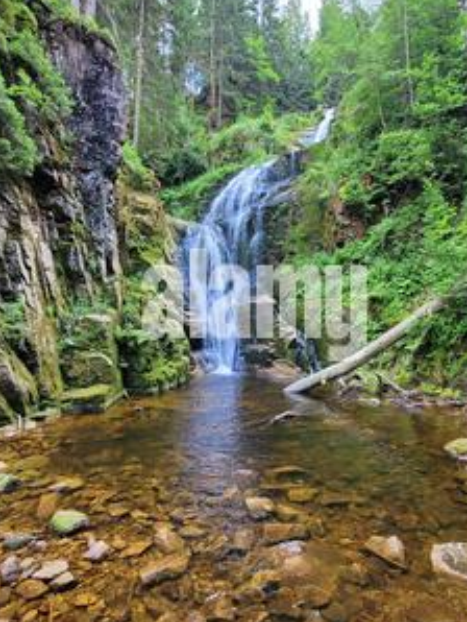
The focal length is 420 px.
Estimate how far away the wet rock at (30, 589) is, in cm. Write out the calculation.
Endpoints: (16, 588), (48, 588)
Real size ≈ 17.5 cm
Size in pixels = 48 − 16 = 32 px
Depth = focal length × real size ÷ size in pixels = 420 × 17.5 ÷ 32 = 229.7 cm
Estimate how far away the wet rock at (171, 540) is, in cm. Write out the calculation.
Endpoints: (155, 526), (181, 552)
Real size ≈ 24.0 cm
Size in pixels = √((181 − 155)² + (552 − 526)²) = 37 px
Depth = focal length × real size ÷ size in pixels = 420 × 24.0 ÷ 37 = 272.4 cm
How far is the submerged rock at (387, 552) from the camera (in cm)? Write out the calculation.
Endpoints: (365, 541), (405, 566)
Real size ≈ 29.6 cm
Size in pixels = √((405 − 365)² + (566 − 541)²) = 47 px
Depth = focal length × real size ÷ size in pixels = 420 × 29.6 ÷ 47 = 264.5 cm
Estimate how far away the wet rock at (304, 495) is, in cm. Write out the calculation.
Endpoints: (286, 492), (318, 492)
Real size ≈ 26.5 cm
Size in pixels = 318 − 286 = 32 px
Depth = focal length × real size ÷ size in pixels = 420 × 26.5 ÷ 32 = 347.8 cm
